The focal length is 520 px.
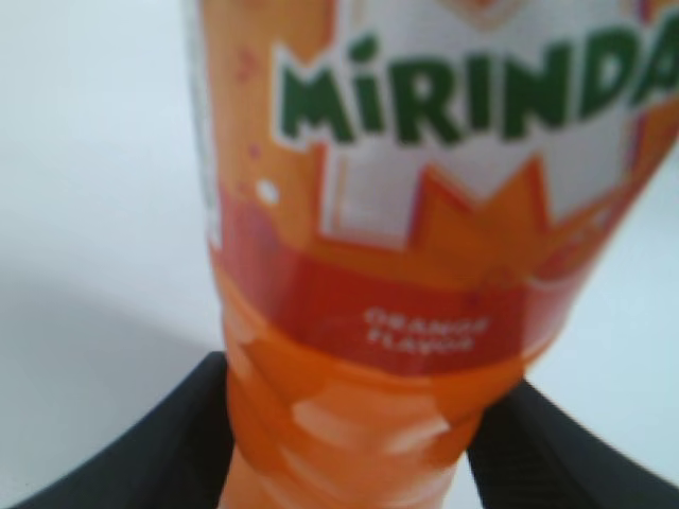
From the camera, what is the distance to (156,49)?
312mm

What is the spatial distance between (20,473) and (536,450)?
0.138 meters

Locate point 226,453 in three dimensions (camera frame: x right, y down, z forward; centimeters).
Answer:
(-2.3, 4.4, 10.8)

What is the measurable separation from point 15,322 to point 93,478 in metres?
0.129

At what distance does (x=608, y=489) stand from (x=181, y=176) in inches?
8.19

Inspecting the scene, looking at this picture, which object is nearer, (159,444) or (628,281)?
(159,444)

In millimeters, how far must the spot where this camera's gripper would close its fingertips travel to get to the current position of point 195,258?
109

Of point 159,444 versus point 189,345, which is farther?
point 189,345

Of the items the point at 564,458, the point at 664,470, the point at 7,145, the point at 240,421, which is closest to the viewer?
the point at 564,458

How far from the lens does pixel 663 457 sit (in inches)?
6.51

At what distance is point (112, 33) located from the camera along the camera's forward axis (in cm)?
32.0

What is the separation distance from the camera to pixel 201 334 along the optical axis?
0.183 meters

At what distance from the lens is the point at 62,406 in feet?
0.522

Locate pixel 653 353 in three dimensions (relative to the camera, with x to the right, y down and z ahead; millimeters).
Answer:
(115, 43, 194)

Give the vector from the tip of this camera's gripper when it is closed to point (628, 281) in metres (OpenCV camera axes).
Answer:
(0.117, -0.017, 0.099)

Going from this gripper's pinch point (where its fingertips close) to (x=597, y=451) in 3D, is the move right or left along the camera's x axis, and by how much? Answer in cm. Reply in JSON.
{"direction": "right", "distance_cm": 3.6}

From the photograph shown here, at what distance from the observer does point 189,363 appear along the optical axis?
17.6 cm

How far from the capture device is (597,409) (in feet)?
0.575

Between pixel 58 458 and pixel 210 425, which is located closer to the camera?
pixel 210 425

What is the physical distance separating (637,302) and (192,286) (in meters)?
0.175

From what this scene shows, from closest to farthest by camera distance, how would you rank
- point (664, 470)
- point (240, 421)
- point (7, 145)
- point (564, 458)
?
point (564, 458), point (240, 421), point (664, 470), point (7, 145)

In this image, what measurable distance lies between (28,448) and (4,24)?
10.79 inches

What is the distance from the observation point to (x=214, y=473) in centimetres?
10.0

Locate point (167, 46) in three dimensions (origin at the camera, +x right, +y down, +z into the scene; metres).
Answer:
(-0.104, -0.115, 0.317)

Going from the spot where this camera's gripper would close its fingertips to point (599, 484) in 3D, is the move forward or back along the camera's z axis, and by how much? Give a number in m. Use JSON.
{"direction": "back", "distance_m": 0.049}

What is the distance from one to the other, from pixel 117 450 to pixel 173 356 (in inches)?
3.90

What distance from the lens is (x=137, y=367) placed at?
0.565 ft
